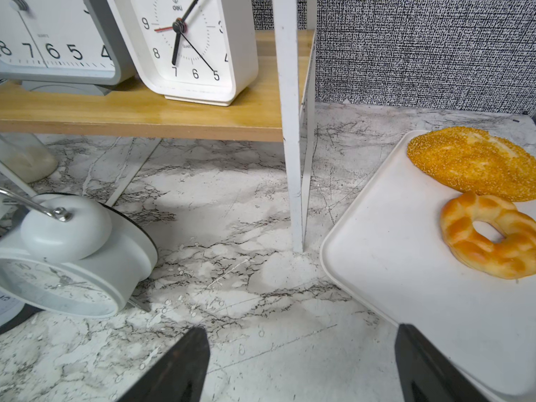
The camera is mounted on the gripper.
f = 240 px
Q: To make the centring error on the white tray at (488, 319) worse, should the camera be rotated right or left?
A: left
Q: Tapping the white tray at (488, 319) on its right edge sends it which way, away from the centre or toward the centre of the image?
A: toward the centre
